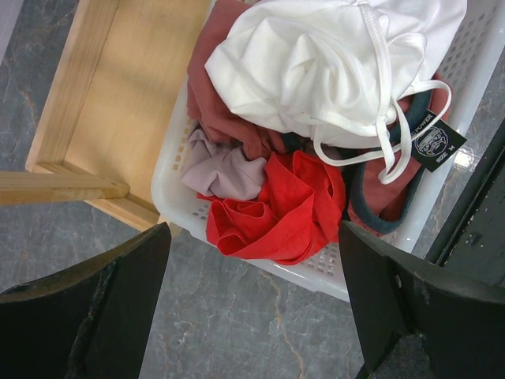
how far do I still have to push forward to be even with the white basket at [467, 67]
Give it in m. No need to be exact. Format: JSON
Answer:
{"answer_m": 0.18}
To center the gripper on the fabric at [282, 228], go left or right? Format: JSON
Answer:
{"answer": "right"}
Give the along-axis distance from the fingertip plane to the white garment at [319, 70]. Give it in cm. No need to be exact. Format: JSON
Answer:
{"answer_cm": 12}
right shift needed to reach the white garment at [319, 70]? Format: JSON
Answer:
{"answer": true}
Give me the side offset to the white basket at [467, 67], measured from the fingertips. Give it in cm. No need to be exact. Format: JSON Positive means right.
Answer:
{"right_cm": 19}
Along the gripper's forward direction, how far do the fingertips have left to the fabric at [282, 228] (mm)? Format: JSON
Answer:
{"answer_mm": 68}
